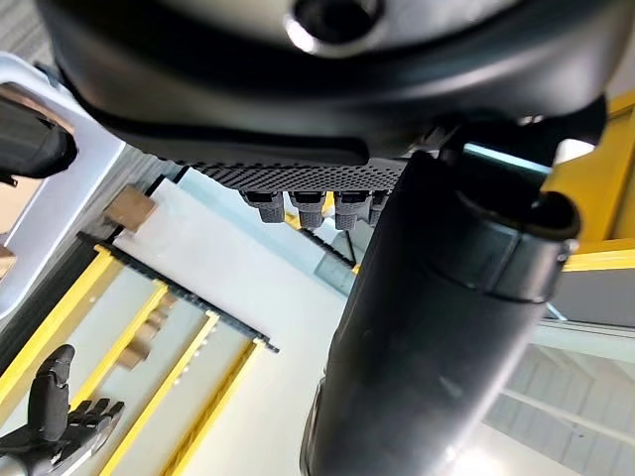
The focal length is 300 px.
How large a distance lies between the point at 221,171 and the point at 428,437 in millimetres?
86

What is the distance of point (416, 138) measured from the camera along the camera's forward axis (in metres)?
0.052

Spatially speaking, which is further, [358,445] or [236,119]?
[358,445]

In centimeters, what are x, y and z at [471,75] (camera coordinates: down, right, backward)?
(-2.4, 1.9, -4.0)

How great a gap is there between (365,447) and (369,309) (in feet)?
0.120

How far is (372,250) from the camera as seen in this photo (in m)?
0.066

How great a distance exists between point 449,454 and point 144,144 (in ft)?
0.309

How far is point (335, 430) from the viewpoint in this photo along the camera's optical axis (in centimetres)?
7.6

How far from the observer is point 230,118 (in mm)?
51

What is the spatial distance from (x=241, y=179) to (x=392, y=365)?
0.072 meters

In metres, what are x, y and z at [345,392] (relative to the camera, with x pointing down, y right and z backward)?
(0.033, 0.003, -0.069)

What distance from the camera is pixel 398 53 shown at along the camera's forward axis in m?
0.040

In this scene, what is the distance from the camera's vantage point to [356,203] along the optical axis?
5.42 inches

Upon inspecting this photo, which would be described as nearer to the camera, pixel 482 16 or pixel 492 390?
pixel 482 16

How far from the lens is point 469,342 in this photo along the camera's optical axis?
0.056 m

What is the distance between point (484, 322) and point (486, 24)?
46 mm

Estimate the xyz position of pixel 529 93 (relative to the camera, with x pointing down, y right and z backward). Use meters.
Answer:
(-0.023, 0.029, -0.044)

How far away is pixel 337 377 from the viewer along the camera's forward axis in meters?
0.071

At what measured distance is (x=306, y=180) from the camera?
92mm

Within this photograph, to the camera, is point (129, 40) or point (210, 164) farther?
point (210, 164)

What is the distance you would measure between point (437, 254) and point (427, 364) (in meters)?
0.022
